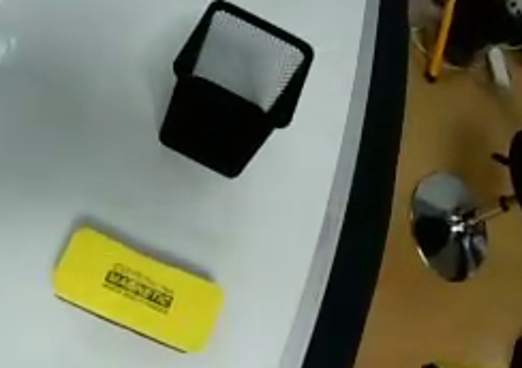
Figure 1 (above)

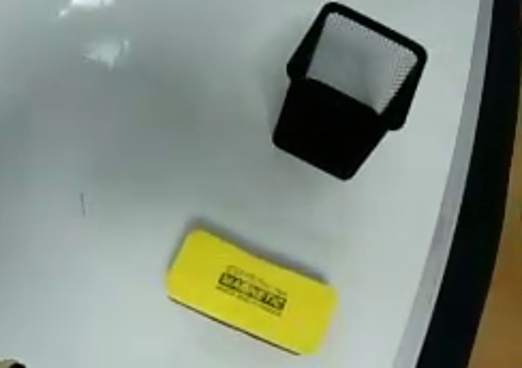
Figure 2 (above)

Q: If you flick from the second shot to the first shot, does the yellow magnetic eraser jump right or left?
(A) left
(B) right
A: A
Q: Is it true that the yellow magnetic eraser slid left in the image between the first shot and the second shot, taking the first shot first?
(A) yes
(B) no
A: B
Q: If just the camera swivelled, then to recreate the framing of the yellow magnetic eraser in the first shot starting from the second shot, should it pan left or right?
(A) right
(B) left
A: A
